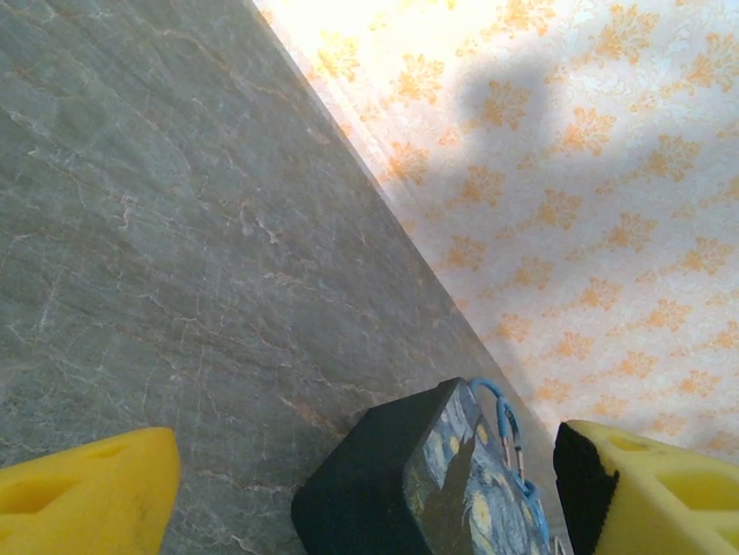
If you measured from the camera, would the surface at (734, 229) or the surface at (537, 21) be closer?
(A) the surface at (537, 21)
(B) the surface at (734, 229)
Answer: A
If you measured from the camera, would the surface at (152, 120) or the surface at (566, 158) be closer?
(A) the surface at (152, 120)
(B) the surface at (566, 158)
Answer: A
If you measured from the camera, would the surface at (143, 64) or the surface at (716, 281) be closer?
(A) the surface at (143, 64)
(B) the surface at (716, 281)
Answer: A
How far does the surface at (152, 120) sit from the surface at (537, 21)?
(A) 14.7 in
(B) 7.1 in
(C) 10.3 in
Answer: A
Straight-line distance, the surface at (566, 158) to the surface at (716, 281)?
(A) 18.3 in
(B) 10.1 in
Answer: B
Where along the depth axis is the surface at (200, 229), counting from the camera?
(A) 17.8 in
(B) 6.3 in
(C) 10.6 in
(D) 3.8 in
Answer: C
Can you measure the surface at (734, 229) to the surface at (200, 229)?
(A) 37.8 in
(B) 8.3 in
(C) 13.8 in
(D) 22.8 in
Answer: D
